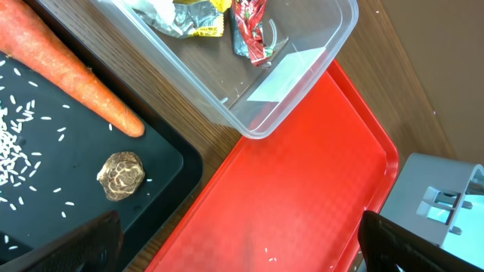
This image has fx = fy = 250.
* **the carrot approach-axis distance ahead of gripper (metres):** 0.12
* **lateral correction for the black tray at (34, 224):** left
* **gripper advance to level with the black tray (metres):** 0.09
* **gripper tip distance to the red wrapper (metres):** 0.25
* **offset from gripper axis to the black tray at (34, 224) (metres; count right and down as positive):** [-0.18, 0.09]
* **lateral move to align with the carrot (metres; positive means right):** -0.15
